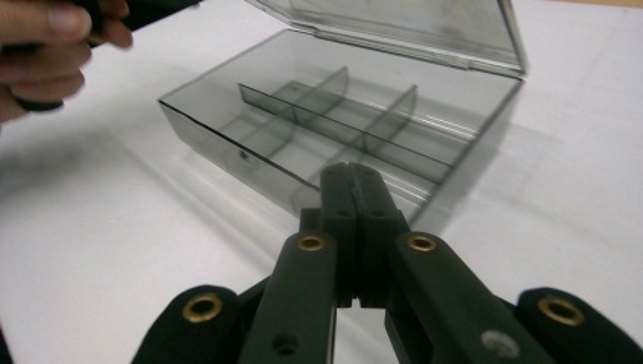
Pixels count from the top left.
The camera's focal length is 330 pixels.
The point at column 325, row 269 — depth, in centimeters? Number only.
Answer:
6.2
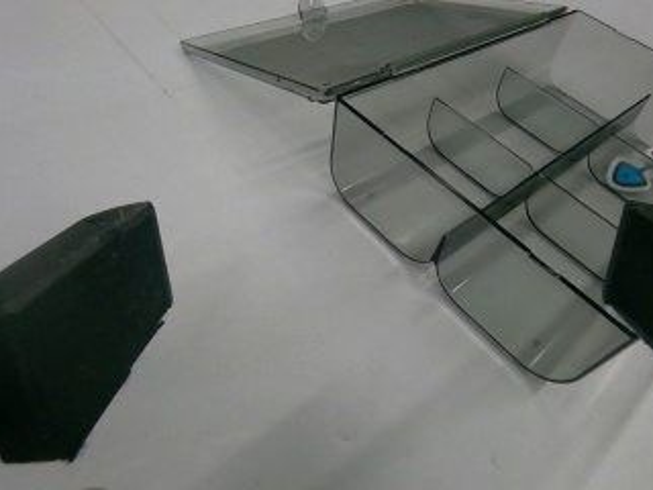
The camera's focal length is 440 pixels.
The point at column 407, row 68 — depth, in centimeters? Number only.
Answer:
18.1
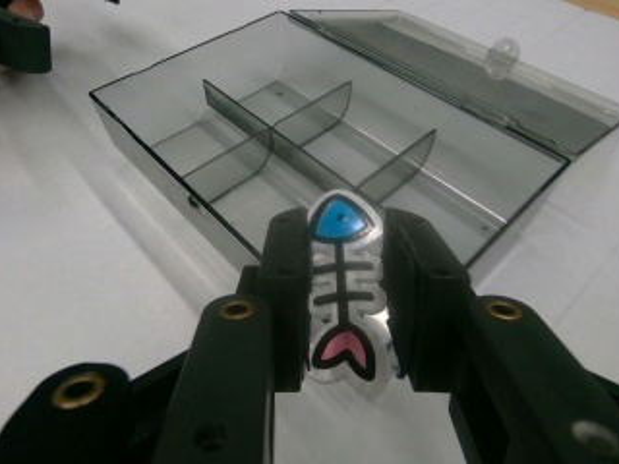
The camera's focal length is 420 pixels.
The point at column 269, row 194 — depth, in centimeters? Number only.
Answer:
21.5
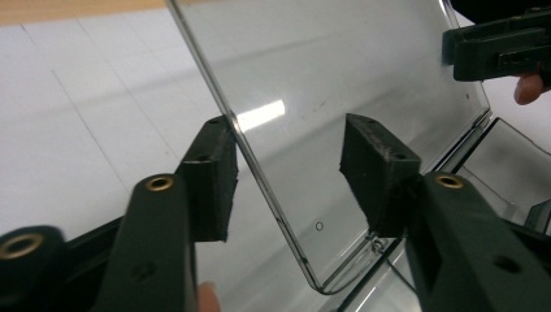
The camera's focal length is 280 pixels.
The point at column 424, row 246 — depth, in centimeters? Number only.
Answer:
7.0
